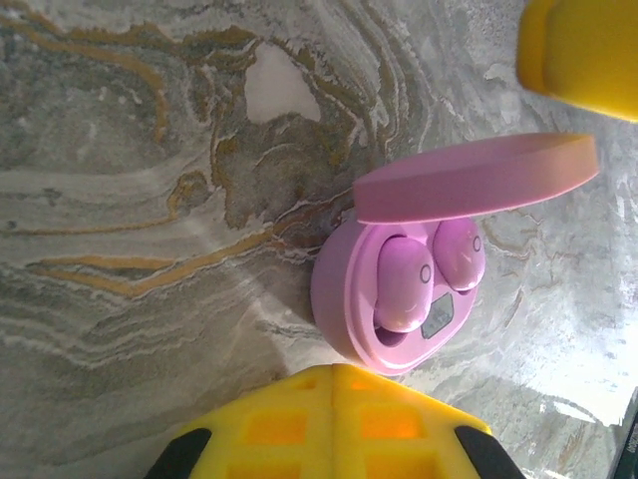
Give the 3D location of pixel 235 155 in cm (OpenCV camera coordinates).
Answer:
(-1.9, -1.8, 8.2)

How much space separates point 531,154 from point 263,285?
0.194 ft

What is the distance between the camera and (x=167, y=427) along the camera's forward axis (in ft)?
0.24

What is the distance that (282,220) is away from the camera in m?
0.09

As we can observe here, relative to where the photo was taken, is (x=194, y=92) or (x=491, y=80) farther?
(x=491, y=80)

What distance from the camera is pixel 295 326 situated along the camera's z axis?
3.67 inches

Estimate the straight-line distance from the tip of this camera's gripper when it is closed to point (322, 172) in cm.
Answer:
5.3

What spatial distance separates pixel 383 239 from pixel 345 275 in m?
0.01

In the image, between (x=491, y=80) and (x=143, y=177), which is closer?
(x=143, y=177)

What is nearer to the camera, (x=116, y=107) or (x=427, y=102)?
(x=116, y=107)

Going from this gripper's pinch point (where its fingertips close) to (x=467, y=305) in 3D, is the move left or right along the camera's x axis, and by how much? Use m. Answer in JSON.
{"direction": "right", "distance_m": 0.040}

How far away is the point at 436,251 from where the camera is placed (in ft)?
0.34

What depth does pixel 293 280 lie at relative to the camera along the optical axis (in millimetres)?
93

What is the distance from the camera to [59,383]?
0.06 meters

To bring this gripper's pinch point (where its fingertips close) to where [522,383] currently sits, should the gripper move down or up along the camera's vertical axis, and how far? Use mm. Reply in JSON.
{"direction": "down", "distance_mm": 34}

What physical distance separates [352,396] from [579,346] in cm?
24.5

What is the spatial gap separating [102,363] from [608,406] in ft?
1.22

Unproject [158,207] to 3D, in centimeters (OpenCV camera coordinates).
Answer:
(-3.0, -0.6, 7.2)

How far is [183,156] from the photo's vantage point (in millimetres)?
75

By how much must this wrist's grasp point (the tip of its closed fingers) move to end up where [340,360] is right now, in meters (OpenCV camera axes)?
(0.003, -0.003, 0.010)

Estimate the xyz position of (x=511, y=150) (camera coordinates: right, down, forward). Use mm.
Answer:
(37, -18, 76)

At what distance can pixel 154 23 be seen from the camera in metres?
0.07

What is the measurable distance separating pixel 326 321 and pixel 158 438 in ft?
0.13

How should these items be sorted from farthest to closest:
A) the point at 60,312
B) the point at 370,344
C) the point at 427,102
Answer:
the point at 427,102
the point at 370,344
the point at 60,312

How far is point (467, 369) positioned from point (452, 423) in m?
0.10

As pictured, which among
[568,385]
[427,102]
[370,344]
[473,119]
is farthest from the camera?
[568,385]

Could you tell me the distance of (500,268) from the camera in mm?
171
